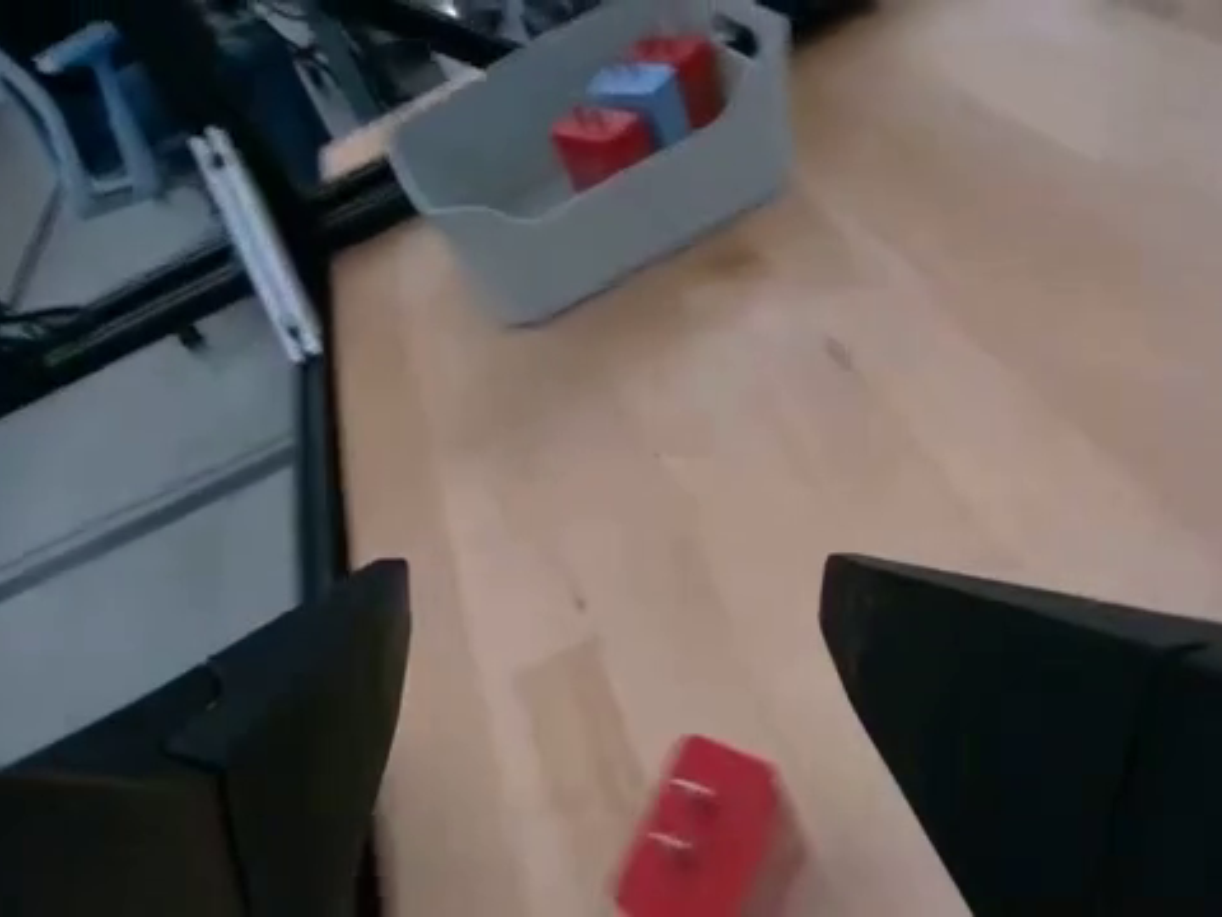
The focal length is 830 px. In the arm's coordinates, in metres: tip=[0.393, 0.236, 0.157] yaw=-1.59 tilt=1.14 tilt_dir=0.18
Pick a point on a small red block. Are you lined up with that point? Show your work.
Small red block: at (686, 52)
Going straight down, the gripper lands at: (824, 911)
Gap right in the image ≈ 0.022 m (as if seen from straight overhead; perspective puts the point's pixel left of the landing spot)
Gap up in the image ≈ 0.413 m
Image right, in the arm's axes = (cos(yaw), sin(yaw)) = (cos(-1.59), sin(-1.59)) = (-0.019, -1.000)
Image up, in the arm's axes = (-sin(yaw), cos(yaw)) = (1.000, -0.019)
Move = gap right × image right + gap up × image up = 0.022 × (-0.019, -1.000) + 0.413 × (1.000, -0.019) = (0.413, -0.030) m
New position = tip + move = (0.393, 0.236) + (0.413, -0.030) = (0.806, 0.206) m
Length of the move = √(0.413² + (-0.030)²) = 0.414 m
Lined up (within 0.02 m)? 0.414 ≥ 0.02, so no
